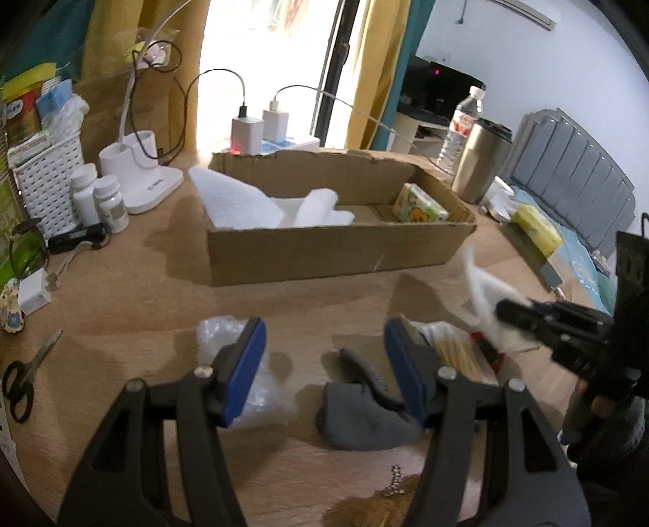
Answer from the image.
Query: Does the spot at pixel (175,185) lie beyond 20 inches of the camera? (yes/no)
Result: No
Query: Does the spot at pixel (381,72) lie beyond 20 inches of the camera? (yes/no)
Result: Yes
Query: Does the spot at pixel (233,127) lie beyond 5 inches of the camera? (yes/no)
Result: Yes
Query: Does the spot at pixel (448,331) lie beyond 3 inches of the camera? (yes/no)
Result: Yes
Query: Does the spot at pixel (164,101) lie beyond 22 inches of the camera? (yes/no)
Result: No
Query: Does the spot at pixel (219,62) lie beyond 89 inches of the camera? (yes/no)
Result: No
